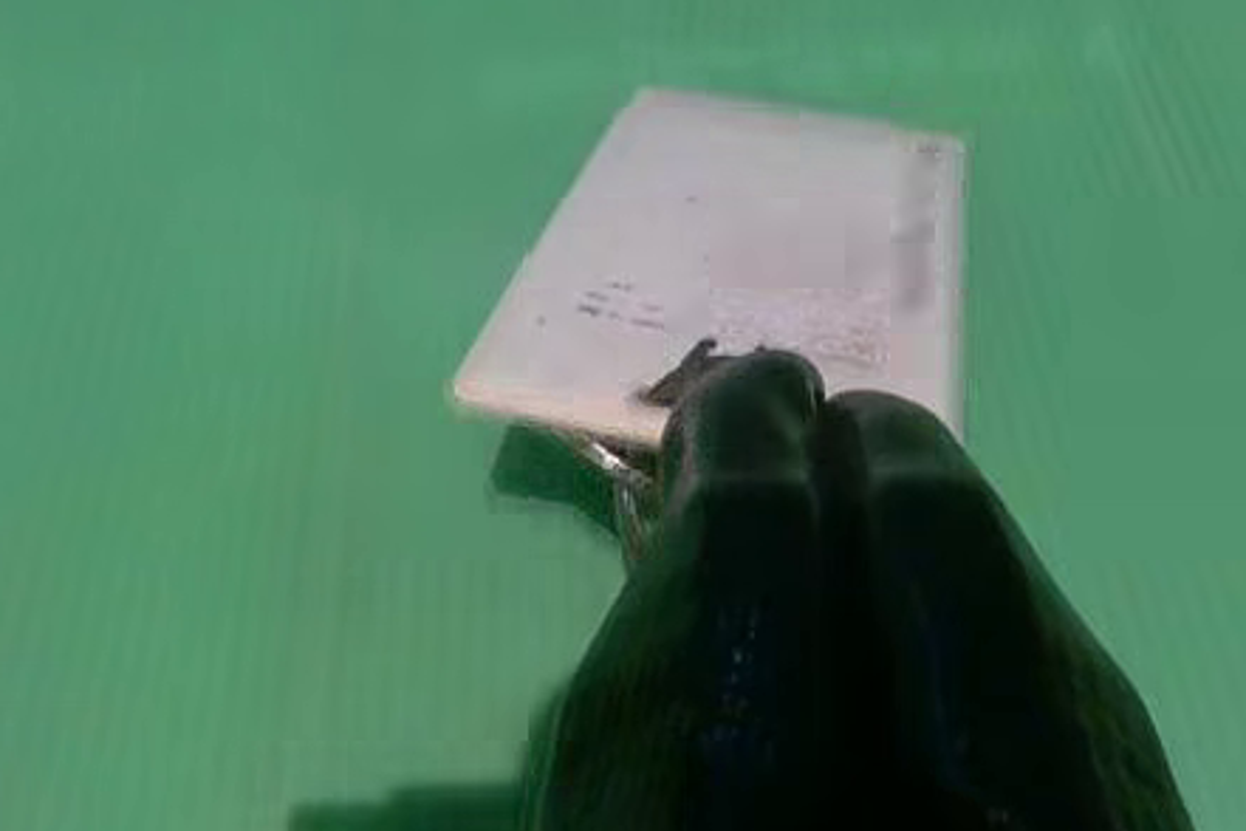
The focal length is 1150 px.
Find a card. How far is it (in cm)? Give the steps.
Position in the image: (738, 250)
Opposite edges: (516, 271), (963, 276)
Size in the image = sqrt((963 - 516)^2 + (276 - 271)^2) = 447 px
Real size ≈ 5.6 cm
Distance = focal length * real size / size in the image = 1150 * 5.6 / 447 = 14.4 cm
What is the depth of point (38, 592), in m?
0.15
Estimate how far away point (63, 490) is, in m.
0.15
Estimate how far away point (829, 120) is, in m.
0.16
